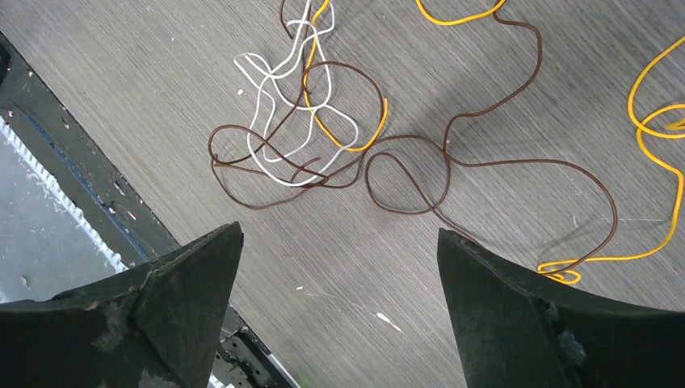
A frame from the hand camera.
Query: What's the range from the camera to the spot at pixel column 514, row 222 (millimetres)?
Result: About 239 mm from the camera.
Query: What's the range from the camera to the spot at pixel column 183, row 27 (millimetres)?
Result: About 295 mm from the camera.
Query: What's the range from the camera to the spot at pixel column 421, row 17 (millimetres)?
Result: About 222 mm from the camera.
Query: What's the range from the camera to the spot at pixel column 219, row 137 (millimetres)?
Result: About 317 mm from the camera.
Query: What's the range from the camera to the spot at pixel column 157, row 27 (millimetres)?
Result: About 306 mm from the camera.
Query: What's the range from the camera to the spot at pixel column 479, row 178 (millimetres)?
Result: About 239 mm from the camera.
